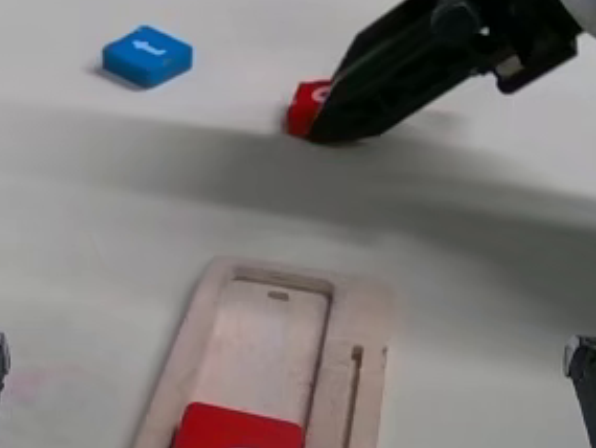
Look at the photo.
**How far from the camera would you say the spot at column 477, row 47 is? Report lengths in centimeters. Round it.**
33 centimeters.

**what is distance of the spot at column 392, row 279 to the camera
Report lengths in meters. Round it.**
0.30 meters.

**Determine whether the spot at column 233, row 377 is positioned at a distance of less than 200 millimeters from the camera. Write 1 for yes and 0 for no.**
0

